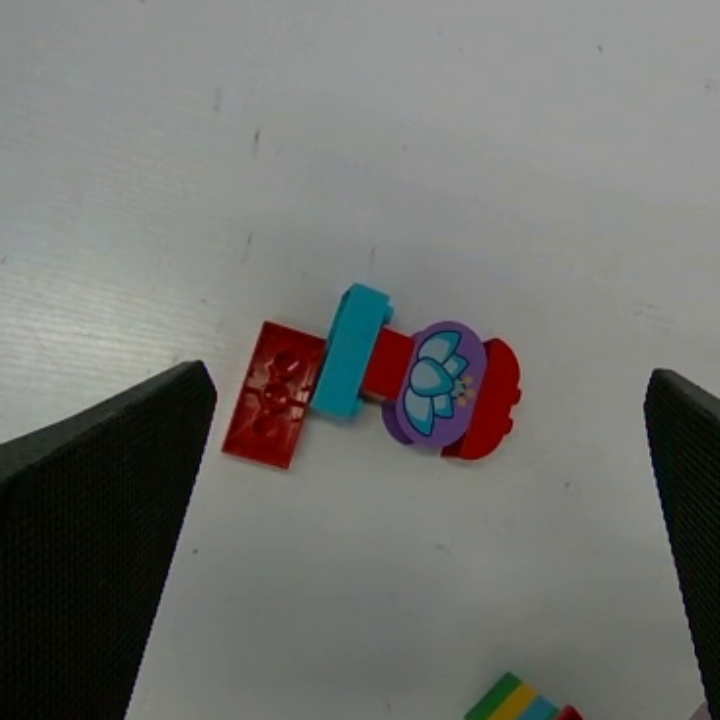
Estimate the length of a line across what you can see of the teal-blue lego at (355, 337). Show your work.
True size ≈ 6.4 cm
Edge pixels: (329, 416), (372, 288)
Size in pixels = sqrt((372 - 329)^2 + (416 - 288)^2) = 135 px
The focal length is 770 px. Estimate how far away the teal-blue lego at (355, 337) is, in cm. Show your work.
Distance from the camera = focal length * true size / size in pixels = 770 * 6.4 / 135 = 36.5 cm
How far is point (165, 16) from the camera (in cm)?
40.0
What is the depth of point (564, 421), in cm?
42.8
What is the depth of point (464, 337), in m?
0.385
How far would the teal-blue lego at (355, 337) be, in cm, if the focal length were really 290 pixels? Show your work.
Distance from the camera = focal length * true size / size in pixels = 290 * 6.4 / 135 = 13.7 cm
